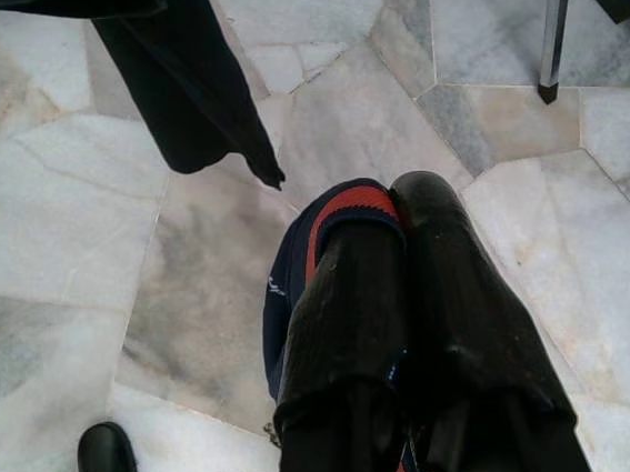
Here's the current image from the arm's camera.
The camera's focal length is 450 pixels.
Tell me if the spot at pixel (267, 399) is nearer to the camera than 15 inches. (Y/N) N.
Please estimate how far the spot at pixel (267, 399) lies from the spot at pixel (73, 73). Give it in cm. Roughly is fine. ~62 centimetres
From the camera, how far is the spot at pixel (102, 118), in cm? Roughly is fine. About 75 centimetres.
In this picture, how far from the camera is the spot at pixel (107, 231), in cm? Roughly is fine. Looks like 70 centimetres.
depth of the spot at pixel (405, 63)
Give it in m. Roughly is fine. Estimated at 0.77 metres.
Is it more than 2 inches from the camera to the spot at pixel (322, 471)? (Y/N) Y.
